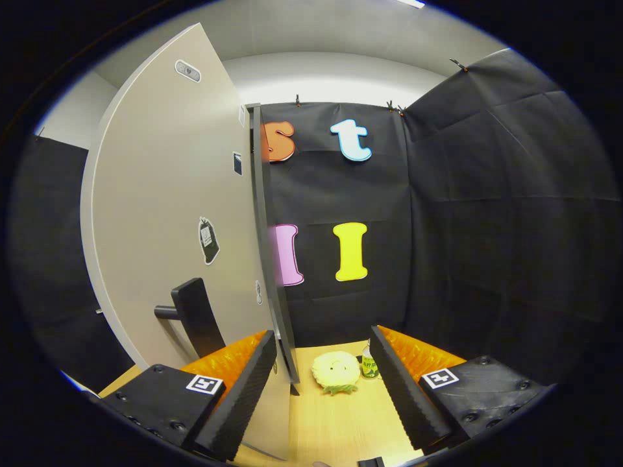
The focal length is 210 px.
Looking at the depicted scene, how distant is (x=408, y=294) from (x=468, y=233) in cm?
52.1

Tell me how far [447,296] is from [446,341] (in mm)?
253

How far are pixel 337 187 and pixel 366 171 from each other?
0.562ft

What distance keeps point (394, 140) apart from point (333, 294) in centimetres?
95.8

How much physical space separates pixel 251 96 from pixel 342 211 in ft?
2.975

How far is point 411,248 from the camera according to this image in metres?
0.990

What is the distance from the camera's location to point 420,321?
0.902 m

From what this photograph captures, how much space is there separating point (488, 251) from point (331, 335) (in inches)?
33.46

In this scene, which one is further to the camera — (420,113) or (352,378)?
(420,113)

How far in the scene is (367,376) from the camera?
54.1 centimetres

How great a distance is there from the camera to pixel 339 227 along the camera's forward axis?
3.107 ft

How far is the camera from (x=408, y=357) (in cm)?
8.7

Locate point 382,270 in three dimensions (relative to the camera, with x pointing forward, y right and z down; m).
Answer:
(0.976, 0.344, 0.202)

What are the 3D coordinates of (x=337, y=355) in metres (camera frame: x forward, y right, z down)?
(0.632, 0.089, 0.491)

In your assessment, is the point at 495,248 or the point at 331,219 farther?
the point at 331,219

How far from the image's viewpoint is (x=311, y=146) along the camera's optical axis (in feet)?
3.008

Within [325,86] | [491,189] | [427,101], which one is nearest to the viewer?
[491,189]

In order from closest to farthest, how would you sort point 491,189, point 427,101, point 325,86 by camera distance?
point 491,189, point 427,101, point 325,86

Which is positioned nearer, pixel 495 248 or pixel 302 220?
pixel 495 248

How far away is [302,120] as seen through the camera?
0.910 metres

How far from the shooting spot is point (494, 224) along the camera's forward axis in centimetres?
51.8

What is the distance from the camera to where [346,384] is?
0.502 m

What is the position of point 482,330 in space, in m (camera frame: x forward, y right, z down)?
(0.514, 0.633, 0.406)
